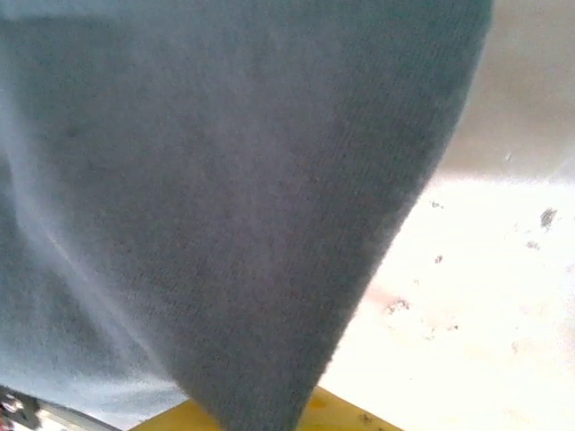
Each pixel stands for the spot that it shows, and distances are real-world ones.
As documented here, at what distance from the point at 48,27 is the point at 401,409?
0.625ft

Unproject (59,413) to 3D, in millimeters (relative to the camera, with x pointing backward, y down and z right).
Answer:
(-318, 148, -170)

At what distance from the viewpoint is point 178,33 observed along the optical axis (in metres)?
0.136

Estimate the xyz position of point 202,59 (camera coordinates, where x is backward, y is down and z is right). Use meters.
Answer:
(-0.135, -0.047, -0.026)

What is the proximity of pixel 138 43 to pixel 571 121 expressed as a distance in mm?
123

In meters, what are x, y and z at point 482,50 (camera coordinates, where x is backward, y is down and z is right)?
(-0.111, -0.039, 0.047)

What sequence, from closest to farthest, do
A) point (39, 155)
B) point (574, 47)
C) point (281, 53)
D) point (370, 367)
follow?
point (574, 47) < point (281, 53) < point (39, 155) < point (370, 367)

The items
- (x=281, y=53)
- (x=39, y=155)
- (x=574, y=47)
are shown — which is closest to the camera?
(x=574, y=47)

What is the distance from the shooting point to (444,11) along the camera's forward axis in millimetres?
110

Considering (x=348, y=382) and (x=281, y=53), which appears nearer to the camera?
(x=281, y=53)

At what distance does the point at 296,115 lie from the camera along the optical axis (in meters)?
0.126

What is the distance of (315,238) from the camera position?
0.394 feet

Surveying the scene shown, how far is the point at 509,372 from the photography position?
147 mm

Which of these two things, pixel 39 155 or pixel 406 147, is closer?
pixel 406 147

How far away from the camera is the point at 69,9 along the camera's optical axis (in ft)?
0.483

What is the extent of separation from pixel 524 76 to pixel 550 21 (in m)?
0.012

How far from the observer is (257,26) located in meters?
0.126

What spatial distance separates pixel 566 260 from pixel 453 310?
0.036 meters

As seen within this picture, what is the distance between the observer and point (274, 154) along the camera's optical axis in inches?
5.08

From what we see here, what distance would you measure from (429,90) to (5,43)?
0.145m

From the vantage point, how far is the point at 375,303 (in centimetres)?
15.7

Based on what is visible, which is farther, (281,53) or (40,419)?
(40,419)

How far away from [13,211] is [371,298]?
0.139 meters
